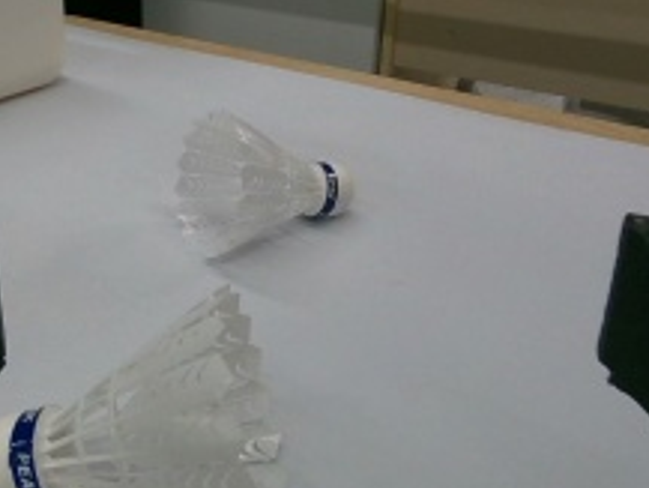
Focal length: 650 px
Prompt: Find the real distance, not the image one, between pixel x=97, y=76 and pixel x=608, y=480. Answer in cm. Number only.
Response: 43.2

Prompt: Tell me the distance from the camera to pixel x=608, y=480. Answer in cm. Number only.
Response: 19.6

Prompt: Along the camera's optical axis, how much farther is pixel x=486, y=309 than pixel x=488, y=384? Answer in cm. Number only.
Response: 3.6

